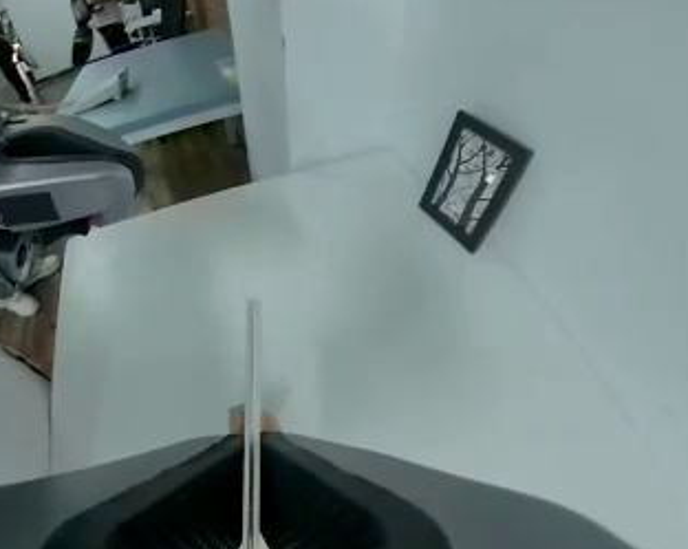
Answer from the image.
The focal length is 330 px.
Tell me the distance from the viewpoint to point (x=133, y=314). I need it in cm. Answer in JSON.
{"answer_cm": 36.1}
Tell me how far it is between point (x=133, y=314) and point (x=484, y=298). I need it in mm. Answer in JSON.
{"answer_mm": 442}
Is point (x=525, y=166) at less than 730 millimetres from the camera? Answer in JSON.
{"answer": true}
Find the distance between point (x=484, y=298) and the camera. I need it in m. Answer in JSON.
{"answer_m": 0.424}
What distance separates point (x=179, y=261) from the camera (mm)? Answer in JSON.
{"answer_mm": 421}
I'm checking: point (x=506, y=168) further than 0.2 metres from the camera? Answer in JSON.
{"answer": true}
